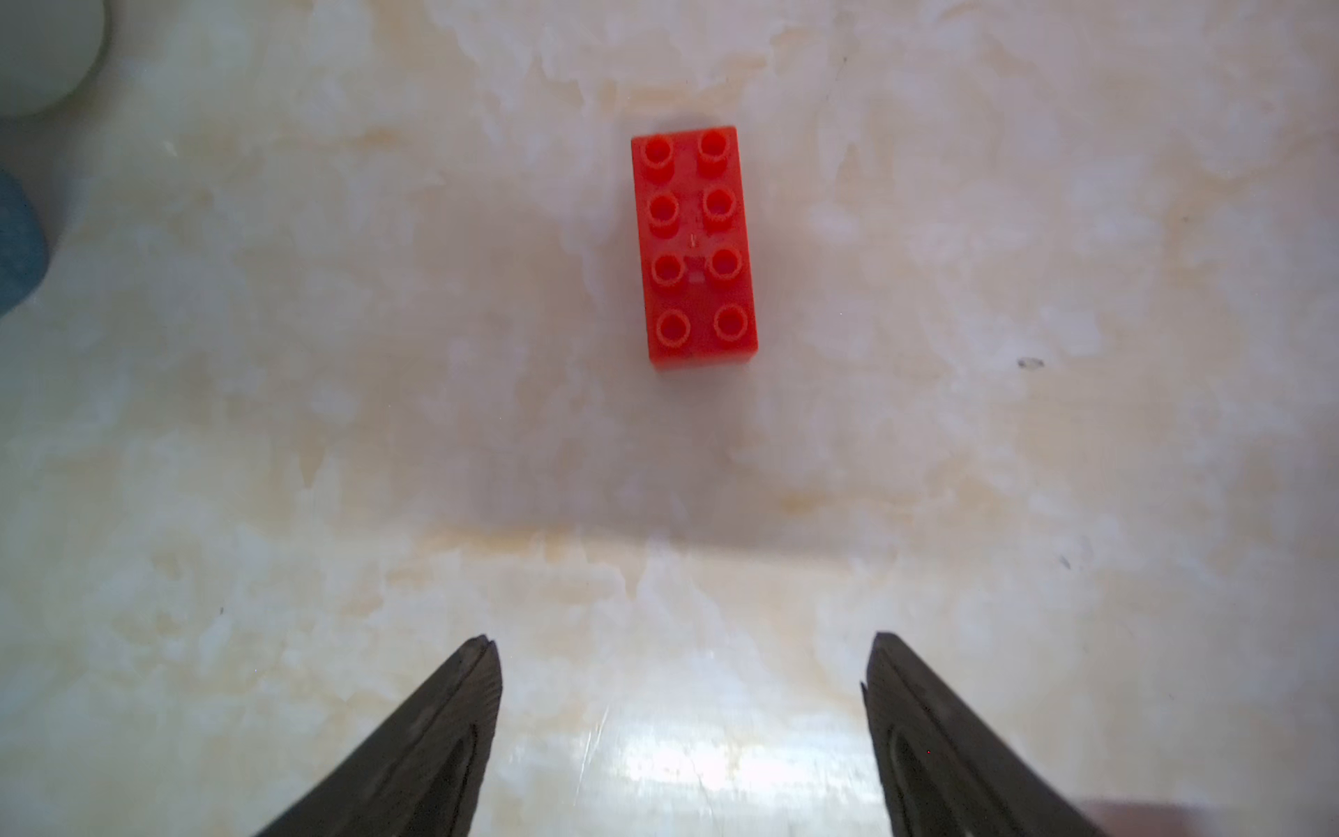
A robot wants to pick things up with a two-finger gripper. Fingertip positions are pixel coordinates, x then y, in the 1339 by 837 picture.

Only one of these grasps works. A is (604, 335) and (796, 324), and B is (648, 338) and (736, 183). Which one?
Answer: A

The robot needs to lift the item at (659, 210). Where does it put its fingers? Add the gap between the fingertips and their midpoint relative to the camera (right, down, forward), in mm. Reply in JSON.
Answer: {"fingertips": [[608, 269], [778, 251]], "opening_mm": 54, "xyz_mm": [6, -42, 149]}

